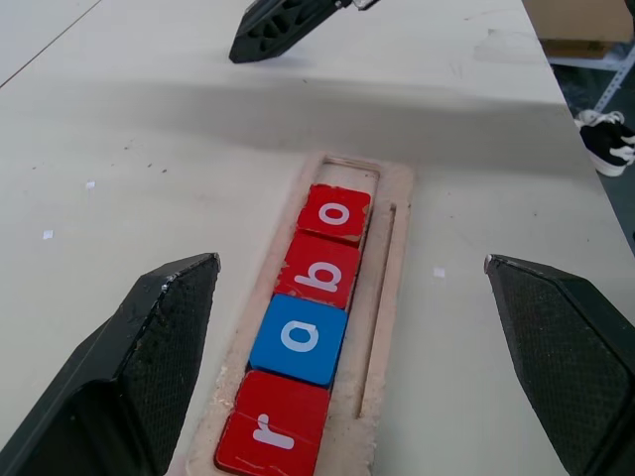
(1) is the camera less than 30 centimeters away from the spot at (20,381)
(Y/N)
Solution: Y.
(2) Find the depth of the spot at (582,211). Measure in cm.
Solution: Looks like 20.5 centimeters.
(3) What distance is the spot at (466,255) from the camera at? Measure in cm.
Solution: Its depth is about 18.7 centimeters.
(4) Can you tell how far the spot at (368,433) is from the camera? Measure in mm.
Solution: The spot at (368,433) sits about 134 millimeters away.
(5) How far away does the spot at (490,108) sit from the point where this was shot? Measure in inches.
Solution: Depth: 10.4 inches.
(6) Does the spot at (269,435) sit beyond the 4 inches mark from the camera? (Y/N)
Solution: Y.
